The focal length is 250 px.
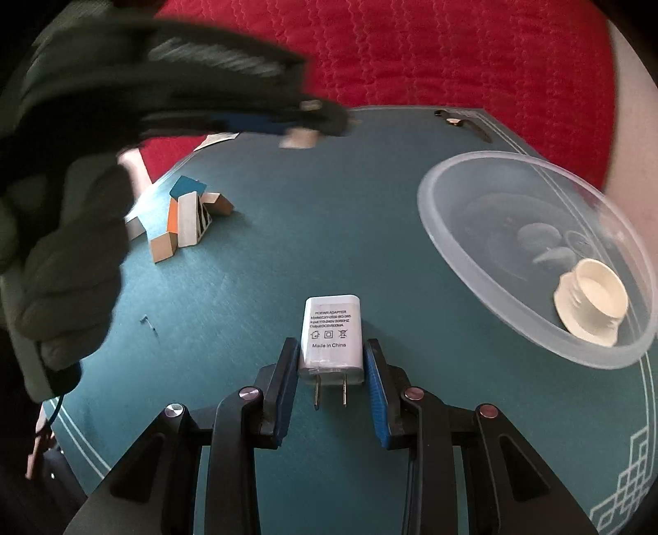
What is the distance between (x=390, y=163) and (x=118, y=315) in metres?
0.35

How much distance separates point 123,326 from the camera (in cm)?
18.2

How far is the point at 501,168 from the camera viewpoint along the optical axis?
0.19m

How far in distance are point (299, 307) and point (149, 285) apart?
0.17m

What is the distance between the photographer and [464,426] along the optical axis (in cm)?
6.4

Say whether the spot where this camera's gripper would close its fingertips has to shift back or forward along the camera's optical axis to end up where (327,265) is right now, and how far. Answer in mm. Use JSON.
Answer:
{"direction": "forward", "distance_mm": 53}

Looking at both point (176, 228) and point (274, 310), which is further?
point (176, 228)

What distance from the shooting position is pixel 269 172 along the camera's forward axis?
32.1 cm

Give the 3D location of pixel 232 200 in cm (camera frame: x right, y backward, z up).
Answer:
(-11.8, -28.6, 9.6)

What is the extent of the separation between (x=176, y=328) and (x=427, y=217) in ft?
0.64

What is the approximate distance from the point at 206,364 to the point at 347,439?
0.325 ft

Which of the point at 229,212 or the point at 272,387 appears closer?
the point at 272,387

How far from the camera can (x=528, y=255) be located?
14.7 cm

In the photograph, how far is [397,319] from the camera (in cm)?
14.3

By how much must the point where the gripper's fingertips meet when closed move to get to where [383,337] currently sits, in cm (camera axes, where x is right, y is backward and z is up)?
(2.9, -0.8, 0.4)

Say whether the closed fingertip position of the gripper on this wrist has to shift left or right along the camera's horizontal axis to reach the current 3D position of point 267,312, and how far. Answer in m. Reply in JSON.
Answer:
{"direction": "left", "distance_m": 0.042}

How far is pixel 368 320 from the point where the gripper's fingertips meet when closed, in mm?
30

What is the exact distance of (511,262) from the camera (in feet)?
0.49

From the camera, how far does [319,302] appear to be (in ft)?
0.43

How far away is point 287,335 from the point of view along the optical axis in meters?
0.15

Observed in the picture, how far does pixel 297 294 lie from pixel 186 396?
0.10 meters

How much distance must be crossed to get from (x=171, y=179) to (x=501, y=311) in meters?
0.59

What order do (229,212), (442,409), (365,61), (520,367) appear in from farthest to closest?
1. (365,61)
2. (229,212)
3. (520,367)
4. (442,409)

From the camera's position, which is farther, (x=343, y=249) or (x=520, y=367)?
(x=343, y=249)

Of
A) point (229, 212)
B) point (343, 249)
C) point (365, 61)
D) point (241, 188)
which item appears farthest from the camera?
point (365, 61)

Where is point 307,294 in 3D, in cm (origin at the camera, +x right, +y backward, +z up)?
(-1.4, -16.8, -1.0)

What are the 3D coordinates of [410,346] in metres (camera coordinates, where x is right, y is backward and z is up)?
(0.044, -0.130, -0.037)
